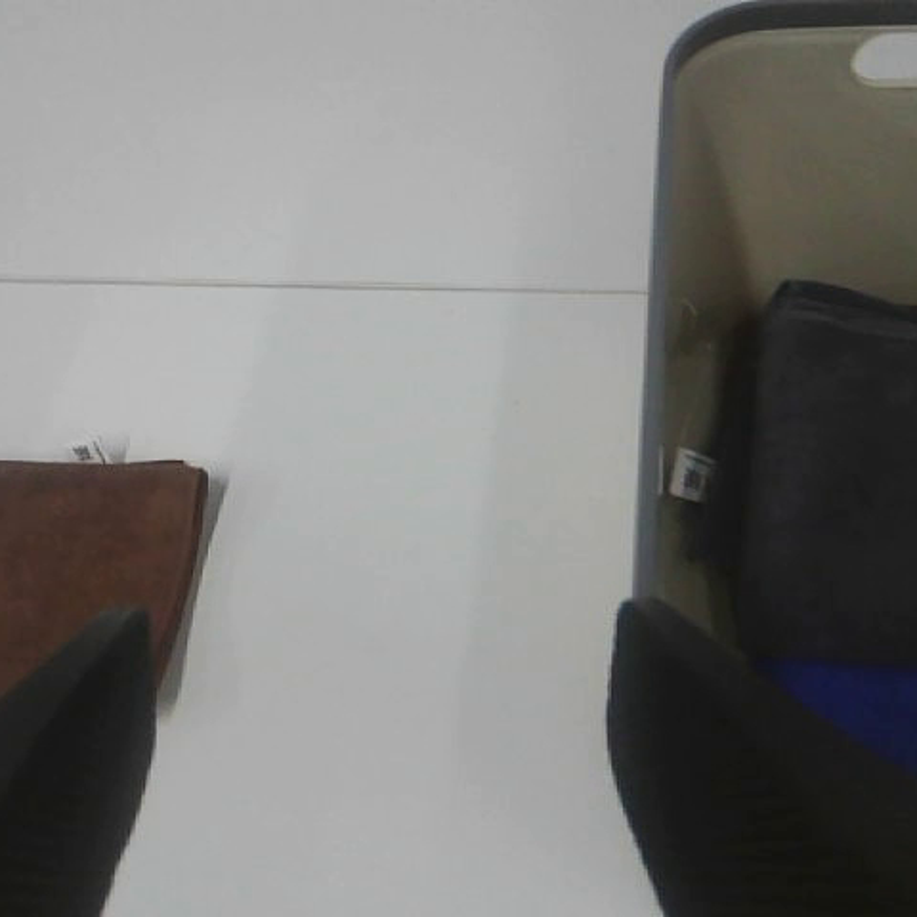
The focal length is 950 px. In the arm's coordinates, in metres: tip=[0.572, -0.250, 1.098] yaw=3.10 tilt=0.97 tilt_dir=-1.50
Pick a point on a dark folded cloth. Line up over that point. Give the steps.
Dark folded cloth: at (862, 476)
Where the gripper would land: below the picture
Offset right in the picture: about 0.192 m
Offset up in the picture: about 0.194 m
Picture right, in the arm's axes = (cos(yaw), sin(yaw)) = (cos(3.10), sin(3.10)) = (-0.999, 0.042)
Picture up, in the arm's axes = (-sin(yaw), cos(yaw)) = (-0.042, -0.999)
Move = offset right * picture right + offset up * picture up = 0.192 * (-0.999, 0.042) + 0.194 * (-0.042, -0.999) = (-0.200, -0.186) m
Goal = tip + move = (0.572, -0.250) + (-0.200, -0.186) = (0.372, -0.436) m
Length of the move = sqrt((-0.200)^2 + (-0.186)^2) = 0.273 m
Already lined up (within 0.02 m)? 0.273 >= 0.02, so no
